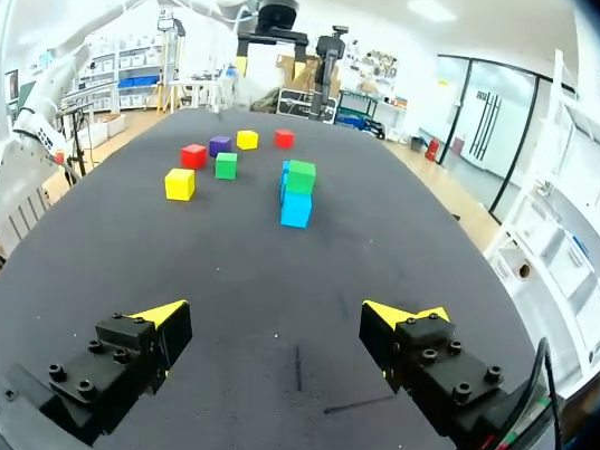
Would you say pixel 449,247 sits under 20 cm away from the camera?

no

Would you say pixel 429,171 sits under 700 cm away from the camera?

yes

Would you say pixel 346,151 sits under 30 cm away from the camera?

no

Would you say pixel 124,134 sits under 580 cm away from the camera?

yes

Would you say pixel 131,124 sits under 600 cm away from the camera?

yes

